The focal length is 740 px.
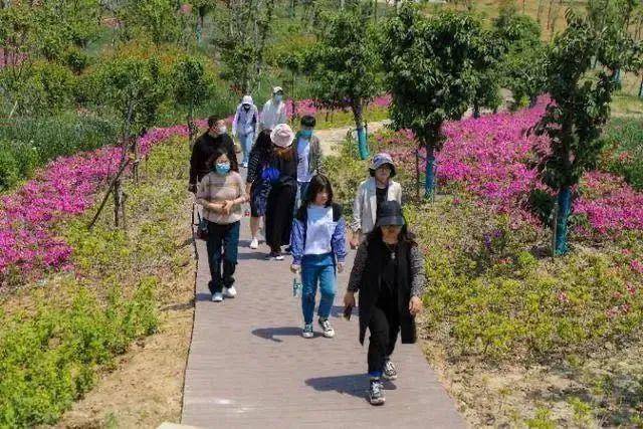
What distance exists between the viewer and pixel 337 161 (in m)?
21.4

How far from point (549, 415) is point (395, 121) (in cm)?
964

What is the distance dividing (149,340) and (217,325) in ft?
2.51

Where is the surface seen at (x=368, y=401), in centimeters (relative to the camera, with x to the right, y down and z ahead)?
(41, 166, 659)

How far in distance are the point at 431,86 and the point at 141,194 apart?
21.8 feet

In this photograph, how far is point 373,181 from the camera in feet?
26.6

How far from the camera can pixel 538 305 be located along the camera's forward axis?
8.93 m

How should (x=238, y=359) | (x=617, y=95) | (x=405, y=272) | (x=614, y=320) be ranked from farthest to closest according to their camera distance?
(x=617, y=95) → (x=614, y=320) → (x=238, y=359) → (x=405, y=272)

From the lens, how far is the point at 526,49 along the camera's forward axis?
41031 millimetres

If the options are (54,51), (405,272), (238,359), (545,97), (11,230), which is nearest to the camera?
(405,272)

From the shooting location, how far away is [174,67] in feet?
83.0

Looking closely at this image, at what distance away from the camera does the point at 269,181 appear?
10.2 meters

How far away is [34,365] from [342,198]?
10.0m

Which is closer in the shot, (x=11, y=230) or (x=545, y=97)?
(x=11, y=230)

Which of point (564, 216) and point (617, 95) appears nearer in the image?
point (564, 216)

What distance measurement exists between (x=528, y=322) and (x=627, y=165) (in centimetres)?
992

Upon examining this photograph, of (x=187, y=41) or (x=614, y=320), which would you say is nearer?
(x=614, y=320)

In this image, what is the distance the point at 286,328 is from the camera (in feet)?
27.6

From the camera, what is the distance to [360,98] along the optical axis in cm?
2120

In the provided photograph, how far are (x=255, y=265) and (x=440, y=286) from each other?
2649 millimetres

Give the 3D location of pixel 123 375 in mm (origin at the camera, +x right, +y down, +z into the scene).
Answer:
(-1959, 1587, 7344)

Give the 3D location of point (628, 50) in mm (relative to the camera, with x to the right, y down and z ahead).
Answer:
(4478, -2389, 10852)

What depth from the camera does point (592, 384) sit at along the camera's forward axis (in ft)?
24.1
